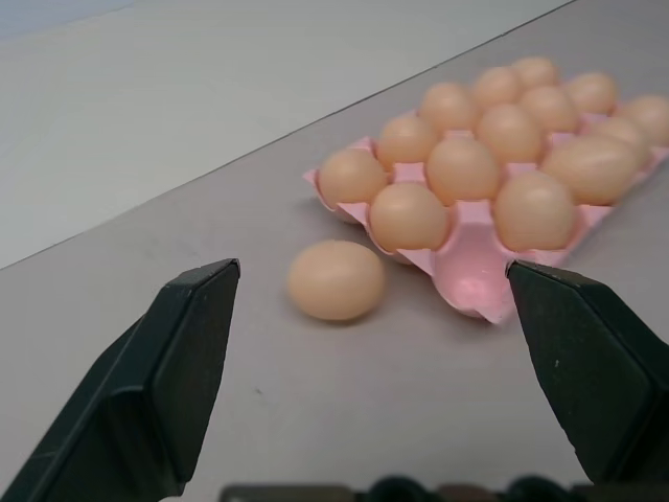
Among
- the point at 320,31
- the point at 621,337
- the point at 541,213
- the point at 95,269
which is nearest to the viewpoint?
the point at 621,337

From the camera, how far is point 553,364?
83mm

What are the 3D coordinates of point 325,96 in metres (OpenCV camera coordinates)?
(-0.008, -0.137, 0.362)

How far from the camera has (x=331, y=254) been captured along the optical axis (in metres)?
0.193

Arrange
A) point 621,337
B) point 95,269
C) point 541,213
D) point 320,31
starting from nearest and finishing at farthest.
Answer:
point 621,337, point 541,213, point 95,269, point 320,31

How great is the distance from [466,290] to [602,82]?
0.196 metres

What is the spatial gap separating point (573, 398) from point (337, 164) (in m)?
0.172

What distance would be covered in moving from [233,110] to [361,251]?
0.714 feet

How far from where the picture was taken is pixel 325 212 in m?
0.260

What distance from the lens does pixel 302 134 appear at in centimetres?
32.1

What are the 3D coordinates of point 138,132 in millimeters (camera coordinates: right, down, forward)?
(-158, -97, 329)

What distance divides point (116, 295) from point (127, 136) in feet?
0.545

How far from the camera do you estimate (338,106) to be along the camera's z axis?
35.0cm

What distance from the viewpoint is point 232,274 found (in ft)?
0.317

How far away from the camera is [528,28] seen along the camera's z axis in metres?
0.463

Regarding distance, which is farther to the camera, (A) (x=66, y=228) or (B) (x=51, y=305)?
(A) (x=66, y=228)

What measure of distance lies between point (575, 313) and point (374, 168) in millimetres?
165

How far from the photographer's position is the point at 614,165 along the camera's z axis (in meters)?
0.211

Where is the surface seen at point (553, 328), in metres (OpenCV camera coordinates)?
(0.045, 0.016, 0.084)

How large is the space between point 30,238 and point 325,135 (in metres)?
0.209

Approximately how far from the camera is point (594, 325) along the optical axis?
0.071 metres

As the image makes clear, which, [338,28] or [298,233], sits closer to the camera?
[298,233]

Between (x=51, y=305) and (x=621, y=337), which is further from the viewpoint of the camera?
(x=51, y=305)
